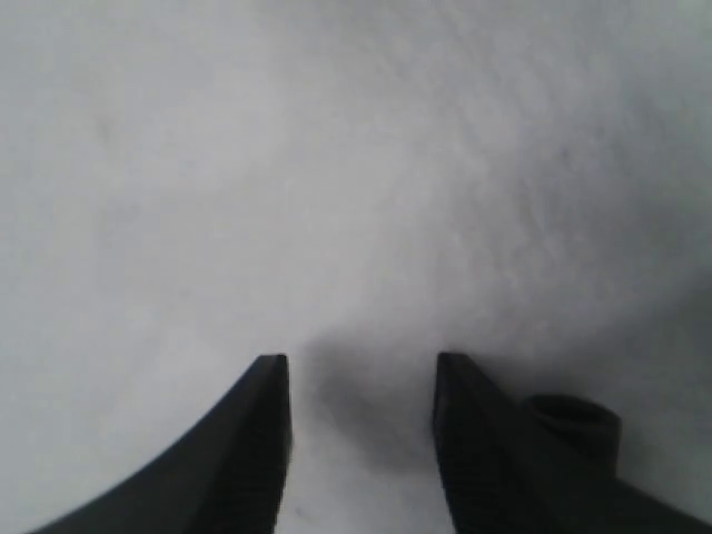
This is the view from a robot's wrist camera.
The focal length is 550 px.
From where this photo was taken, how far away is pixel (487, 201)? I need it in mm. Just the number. 112
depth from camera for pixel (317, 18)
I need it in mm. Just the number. 119
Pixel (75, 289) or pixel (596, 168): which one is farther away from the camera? pixel (75, 289)
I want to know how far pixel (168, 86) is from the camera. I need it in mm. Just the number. 131
